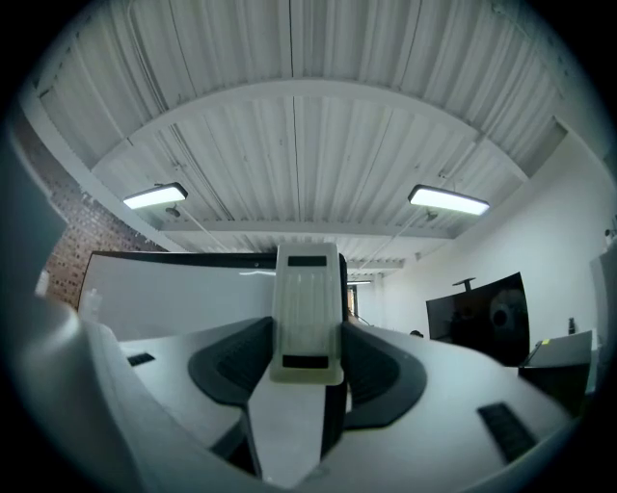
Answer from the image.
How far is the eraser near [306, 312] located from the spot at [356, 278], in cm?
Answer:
It comes to 433.1cm.
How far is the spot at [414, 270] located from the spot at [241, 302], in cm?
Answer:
It comes to 423.0cm.
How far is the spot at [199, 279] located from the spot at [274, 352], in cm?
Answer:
It comes to 16.6cm.
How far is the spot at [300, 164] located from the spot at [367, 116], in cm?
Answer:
It comes to 75.1cm.
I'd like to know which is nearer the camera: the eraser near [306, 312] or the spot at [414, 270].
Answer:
Should be the eraser near [306, 312].
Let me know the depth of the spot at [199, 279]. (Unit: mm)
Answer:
Approximately 184mm.
